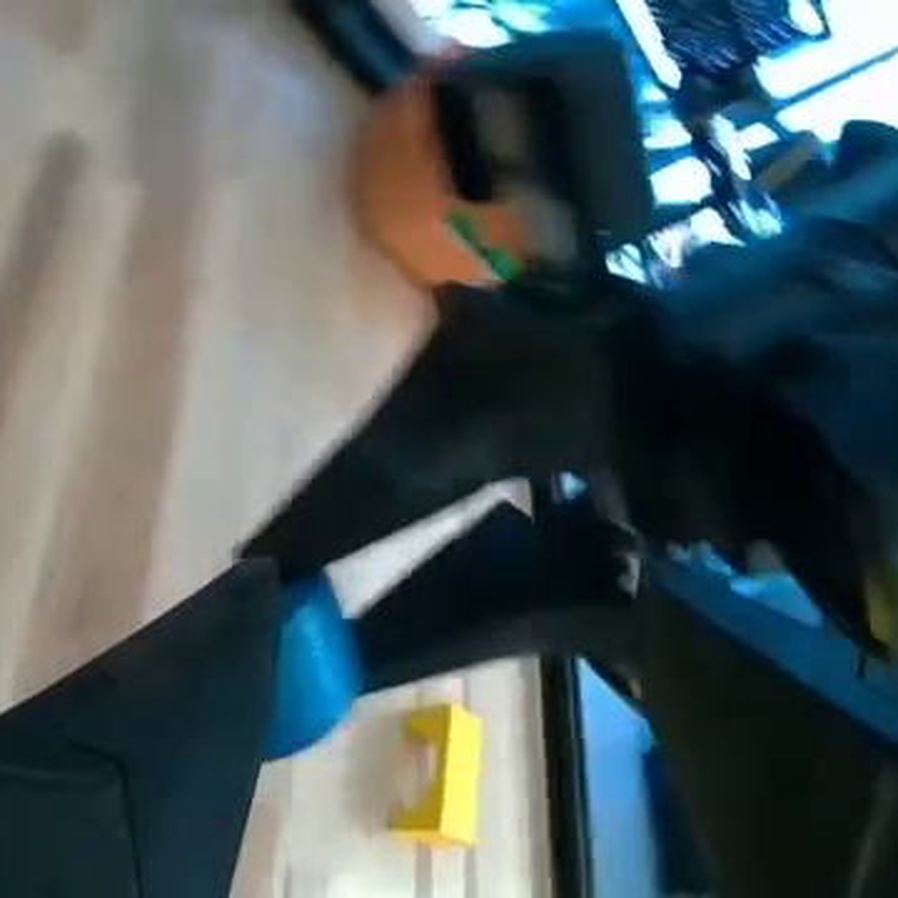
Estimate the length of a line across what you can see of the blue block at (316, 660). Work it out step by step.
Physical span ≈ 3.4 cm
Edge pixels: (309, 748), (323, 574)
Span in pixels = √((323 − 309)² + (748 − 574)²) = 175 px
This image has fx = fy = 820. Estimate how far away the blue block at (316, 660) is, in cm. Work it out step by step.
Distance from the camera = focal length × physical span ÷ span in pixels = 820 × 3.4 ÷ 175 = 15.9 cm
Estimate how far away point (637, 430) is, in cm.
16.6
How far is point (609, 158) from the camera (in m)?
0.156
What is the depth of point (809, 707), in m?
0.067
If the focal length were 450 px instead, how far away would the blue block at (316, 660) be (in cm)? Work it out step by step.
Distance from the camera = focal length × physical span ÷ span in pixels = 450 × 3.4 ÷ 175 = 8.7 cm
